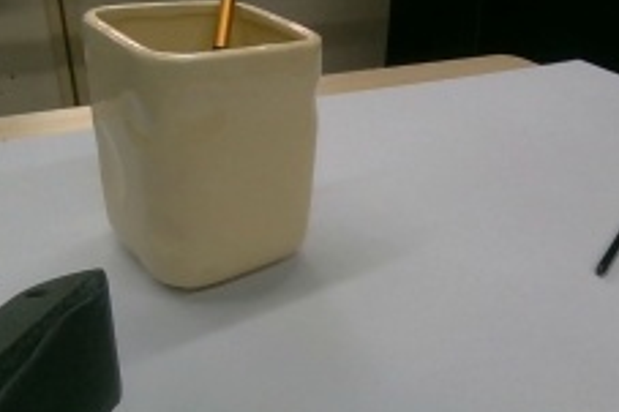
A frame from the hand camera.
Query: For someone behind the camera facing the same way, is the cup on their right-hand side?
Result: no
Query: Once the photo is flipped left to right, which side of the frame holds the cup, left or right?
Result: right
